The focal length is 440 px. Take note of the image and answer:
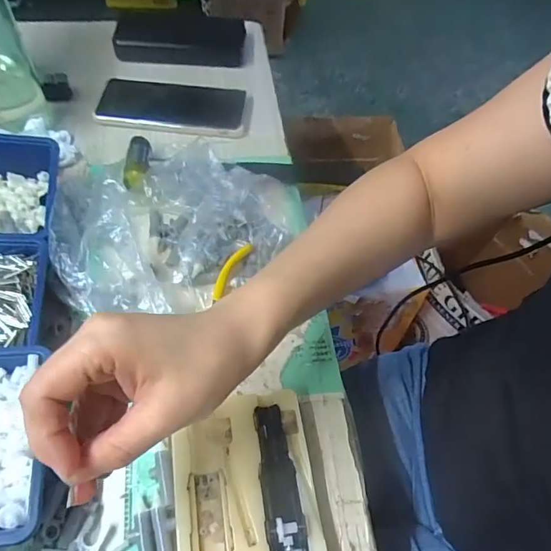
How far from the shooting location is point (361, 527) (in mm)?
271

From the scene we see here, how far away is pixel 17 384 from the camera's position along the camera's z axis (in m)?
0.28

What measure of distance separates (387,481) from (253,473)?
0.673ft

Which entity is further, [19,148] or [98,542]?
[19,148]

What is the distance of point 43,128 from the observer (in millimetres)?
458

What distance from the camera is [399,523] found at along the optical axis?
37.9 centimetres

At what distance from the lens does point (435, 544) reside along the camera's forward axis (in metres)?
0.34

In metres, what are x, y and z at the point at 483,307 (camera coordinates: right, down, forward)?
(0.343, 0.061, 0.724)

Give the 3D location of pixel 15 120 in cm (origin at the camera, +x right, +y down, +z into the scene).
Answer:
(-27.4, -15.6, 48.5)

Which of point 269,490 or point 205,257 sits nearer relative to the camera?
point 269,490

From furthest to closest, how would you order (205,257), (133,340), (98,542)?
1. (205,257)
2. (98,542)
3. (133,340)

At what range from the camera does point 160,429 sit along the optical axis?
7.41 inches

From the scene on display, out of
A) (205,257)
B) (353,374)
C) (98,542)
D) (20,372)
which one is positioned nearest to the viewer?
(98,542)

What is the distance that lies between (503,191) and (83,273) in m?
0.30

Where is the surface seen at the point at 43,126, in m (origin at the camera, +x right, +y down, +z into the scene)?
(-0.231, -0.141, 0.458)

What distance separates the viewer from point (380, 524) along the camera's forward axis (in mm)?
380

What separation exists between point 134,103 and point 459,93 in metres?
1.70

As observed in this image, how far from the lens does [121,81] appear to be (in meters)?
0.53

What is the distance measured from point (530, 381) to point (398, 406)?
16.1cm

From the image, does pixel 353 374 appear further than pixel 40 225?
Yes

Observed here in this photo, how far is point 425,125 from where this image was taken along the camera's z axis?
185.8 cm

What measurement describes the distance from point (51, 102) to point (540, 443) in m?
0.56

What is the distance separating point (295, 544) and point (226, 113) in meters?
0.48
